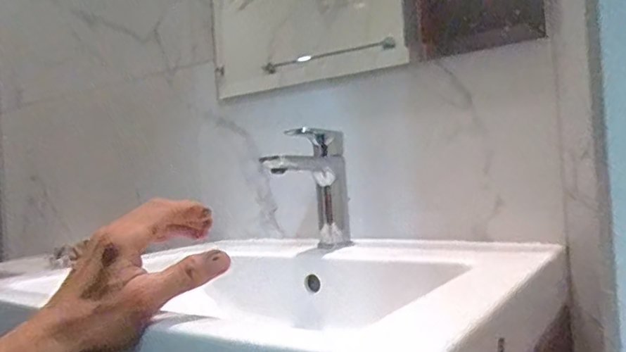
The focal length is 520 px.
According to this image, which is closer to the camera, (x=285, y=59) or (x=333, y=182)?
(x=333, y=182)

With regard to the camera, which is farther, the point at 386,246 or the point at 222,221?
the point at 222,221

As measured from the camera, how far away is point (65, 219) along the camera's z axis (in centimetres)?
114.2

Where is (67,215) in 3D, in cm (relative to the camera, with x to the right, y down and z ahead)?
(-53.6, 8.5, 112.8)

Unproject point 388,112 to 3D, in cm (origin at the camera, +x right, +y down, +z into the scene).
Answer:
(11.2, -9.4, 76.1)

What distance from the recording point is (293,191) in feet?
2.738

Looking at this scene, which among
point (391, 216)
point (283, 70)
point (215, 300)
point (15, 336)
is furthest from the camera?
point (283, 70)

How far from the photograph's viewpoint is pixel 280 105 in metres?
0.815

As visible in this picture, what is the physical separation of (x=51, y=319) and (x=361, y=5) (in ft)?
7.361

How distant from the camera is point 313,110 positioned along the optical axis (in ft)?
2.625

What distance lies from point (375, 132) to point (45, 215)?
0.737m

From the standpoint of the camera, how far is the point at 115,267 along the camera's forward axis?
34.4cm

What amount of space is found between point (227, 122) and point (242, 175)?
0.095 m

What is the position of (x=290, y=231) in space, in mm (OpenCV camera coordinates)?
(-38, 93, 861)

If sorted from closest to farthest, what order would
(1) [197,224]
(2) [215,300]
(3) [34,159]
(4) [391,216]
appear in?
(1) [197,224] < (2) [215,300] < (4) [391,216] < (3) [34,159]

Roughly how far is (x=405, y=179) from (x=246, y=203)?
0.892 feet

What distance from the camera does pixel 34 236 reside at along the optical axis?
3.712 feet

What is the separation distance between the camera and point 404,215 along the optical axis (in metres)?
0.762

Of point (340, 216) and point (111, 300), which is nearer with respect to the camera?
point (111, 300)

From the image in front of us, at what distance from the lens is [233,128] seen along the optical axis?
856 mm

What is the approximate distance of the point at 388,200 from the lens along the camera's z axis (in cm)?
77.1

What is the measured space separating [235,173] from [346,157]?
21.7cm

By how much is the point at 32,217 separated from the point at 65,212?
0.067m
